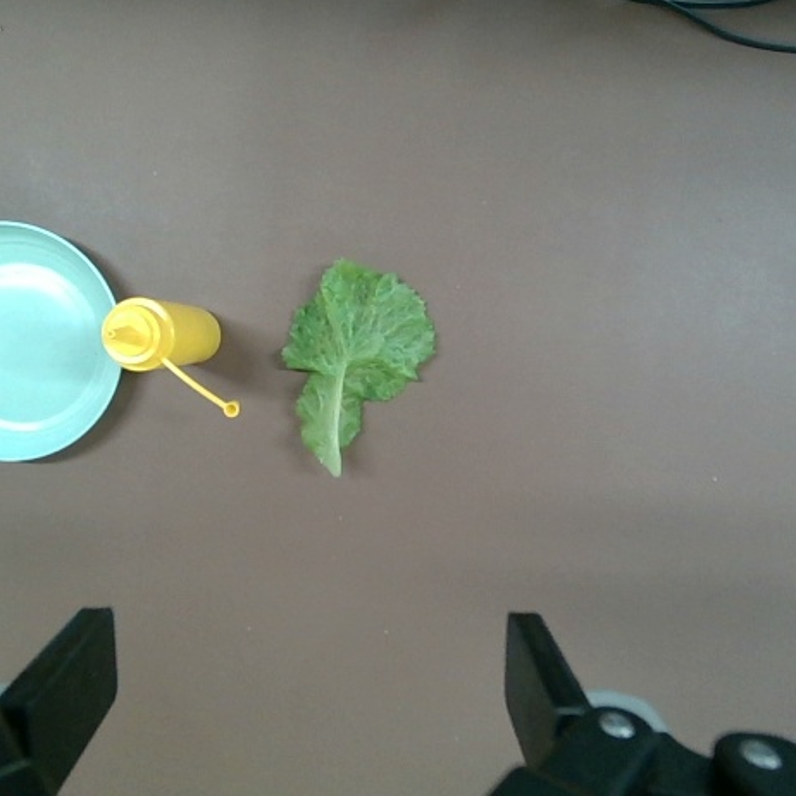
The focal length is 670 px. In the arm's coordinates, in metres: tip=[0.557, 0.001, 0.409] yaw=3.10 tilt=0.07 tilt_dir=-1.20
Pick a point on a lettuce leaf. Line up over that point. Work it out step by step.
Lettuce leaf: at (362, 338)
Going straight down, the gripper lands at: (356, 430)
Error right in the image ≈ 0.006 m
Error up in the image ≈ 0.077 m
Image right, in the arm's axes = (cos(yaw), sin(yaw)) = (cos(3.10), sin(3.10)) = (-0.999, 0.042)
Image up, in the arm's axes = (-sin(yaw), cos(yaw)) = (-0.042, -0.999)
Move = error right × image right + error up × image up = 0.006 × (-0.999, 0.042) + 0.077 × (-0.042, -0.999) = (-0.009, -0.077) m
Goal = tip + move = (0.557, 0.001) + (-0.009, -0.077) = (0.548, -0.076) m
Length of the move = √((-0.009)² + (-0.077)²) = 0.078 m
Lined up before the move (within 0.02 m)? 0.078 ≥ 0.02, so no
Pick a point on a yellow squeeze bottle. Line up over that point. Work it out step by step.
Yellow squeeze bottle: at (147, 335)
Going straight down, the gripper lands at: (356, 430)
Error right in the image ≈ -0.127 m
Error up in the image ≈ 0.079 m
Image right, in the arm's axes = (cos(yaw), sin(yaw)) = (cos(3.10), sin(3.10)) = (-0.999, 0.042)
Image up, in the arm's axes = (-sin(yaw), cos(yaw)) = (-0.042, -0.999)
Move = error right × image right + error up × image up = -0.127 × (-0.999, 0.042) + 0.079 × (-0.042, -0.999) = (0.124, -0.084) m
Goal = tip + move = (0.557, 0.001) + (0.124, -0.084) = (0.681, -0.083) m
Length of the move = √(0.124² + (-0.084)²) = 0.150 m
Lined up before the move (within 0.02 m)? 0.150 ≥ 0.02, so no
